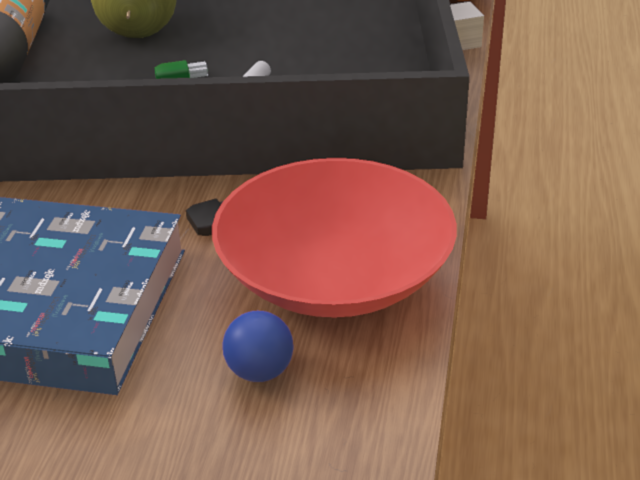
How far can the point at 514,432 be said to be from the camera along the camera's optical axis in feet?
4.65

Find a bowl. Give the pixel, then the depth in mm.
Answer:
(334, 235), 714 mm

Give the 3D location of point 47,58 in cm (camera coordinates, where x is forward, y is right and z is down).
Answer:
(92.5, -23.3, -15.5)

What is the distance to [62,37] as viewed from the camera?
95.6cm

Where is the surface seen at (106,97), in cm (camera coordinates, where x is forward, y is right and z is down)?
(74.0, -14.6, -9.8)

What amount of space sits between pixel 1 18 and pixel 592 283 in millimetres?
1069

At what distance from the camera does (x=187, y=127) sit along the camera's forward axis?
756mm

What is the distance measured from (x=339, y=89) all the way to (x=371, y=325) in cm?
18.1

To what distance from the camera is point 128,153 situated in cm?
76.8

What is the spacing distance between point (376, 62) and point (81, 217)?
0.32 metres

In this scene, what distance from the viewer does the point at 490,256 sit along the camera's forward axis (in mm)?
1715

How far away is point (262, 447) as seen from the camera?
1.880 feet

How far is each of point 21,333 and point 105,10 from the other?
39.5cm

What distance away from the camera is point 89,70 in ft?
2.97

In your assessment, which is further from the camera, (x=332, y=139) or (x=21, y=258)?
(x=332, y=139)

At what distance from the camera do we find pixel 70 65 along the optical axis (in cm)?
91.4

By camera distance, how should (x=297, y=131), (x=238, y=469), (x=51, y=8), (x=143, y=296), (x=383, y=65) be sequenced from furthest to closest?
(x=51, y=8) > (x=383, y=65) > (x=297, y=131) > (x=143, y=296) > (x=238, y=469)

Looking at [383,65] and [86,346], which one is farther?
[383,65]
